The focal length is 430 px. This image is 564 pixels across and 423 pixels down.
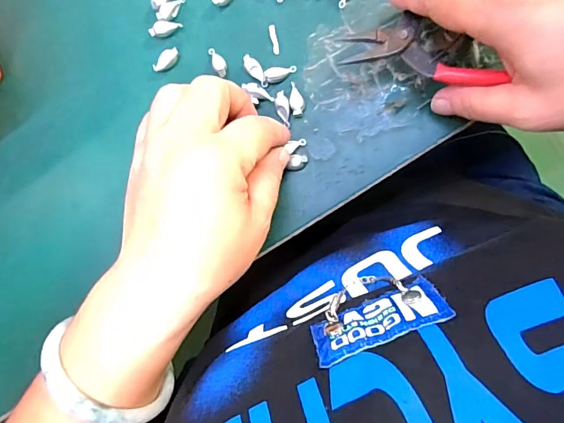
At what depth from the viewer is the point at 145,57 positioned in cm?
27.5

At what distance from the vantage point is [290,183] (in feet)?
0.857

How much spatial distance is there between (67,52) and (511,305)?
0.973ft

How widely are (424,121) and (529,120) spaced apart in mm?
63

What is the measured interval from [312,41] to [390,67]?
0.050m

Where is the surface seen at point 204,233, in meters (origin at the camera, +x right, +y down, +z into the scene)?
(-0.034, 0.010, 0.190)

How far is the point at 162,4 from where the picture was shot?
27.2 cm

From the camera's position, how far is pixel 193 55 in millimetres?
273

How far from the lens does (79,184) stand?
0.923 feet

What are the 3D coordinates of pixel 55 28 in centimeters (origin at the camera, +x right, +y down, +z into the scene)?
(-15.3, -12.4, 28.8)

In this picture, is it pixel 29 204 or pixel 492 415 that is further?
pixel 29 204

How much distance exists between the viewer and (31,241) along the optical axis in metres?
0.286

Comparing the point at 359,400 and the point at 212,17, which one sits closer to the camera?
the point at 359,400

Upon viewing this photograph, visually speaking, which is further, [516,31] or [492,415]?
[516,31]

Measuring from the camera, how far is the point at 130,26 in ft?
0.914

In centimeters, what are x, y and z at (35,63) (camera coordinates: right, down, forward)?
(-16.6, -10.0, 28.7)

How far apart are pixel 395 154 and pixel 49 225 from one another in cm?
22.9

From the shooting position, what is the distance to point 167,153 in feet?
0.631

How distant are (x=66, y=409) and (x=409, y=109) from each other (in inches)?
9.35

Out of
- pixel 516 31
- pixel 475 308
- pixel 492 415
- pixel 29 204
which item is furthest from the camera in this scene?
pixel 29 204

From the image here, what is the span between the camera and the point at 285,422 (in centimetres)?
14.6

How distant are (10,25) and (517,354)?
1.150ft

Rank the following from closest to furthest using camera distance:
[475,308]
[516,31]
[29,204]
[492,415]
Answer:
[492,415] < [475,308] < [516,31] < [29,204]
